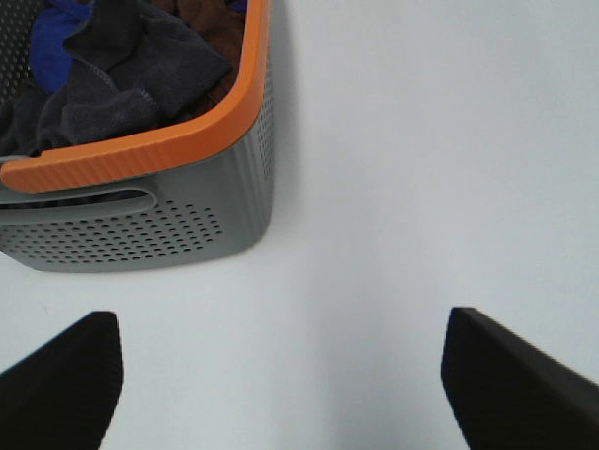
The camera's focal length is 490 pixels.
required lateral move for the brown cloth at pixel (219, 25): Left.
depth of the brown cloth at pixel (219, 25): 44.1 centimetres.
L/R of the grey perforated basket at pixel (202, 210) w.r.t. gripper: Left.
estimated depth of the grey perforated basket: 33.8 centimetres.
